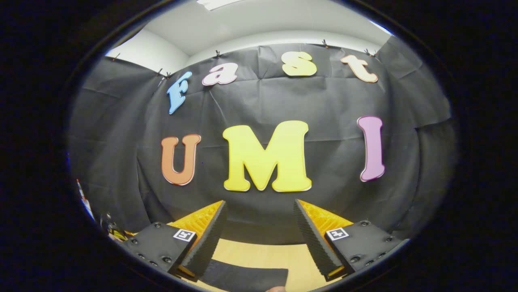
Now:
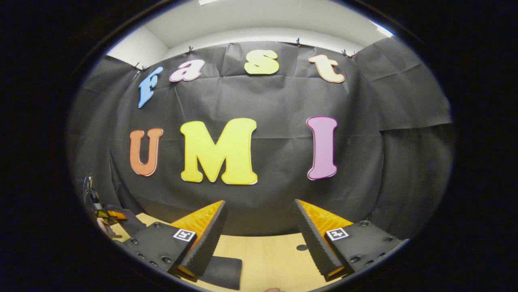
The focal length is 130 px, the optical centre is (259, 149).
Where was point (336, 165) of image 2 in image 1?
[384, 165]
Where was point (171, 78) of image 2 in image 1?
[204, 81]
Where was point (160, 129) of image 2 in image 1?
[197, 135]
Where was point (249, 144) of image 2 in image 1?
[302, 148]
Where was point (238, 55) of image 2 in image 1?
[272, 57]
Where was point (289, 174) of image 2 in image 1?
[344, 177]
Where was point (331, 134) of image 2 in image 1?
[379, 133]
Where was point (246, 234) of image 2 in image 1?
[291, 243]
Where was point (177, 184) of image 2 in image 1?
[219, 194]
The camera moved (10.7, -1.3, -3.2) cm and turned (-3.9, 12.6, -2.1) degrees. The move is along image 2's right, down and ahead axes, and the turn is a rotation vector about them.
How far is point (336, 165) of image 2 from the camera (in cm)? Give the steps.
Match in image 1: (384, 165)
Lens distortion: too large to triangulate
Estimated depth ≈ 54.5 cm
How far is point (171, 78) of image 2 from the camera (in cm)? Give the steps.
Match in image 1: (204, 81)
Lens distortion: too large to triangulate
Estimated depth ≈ 59.4 cm
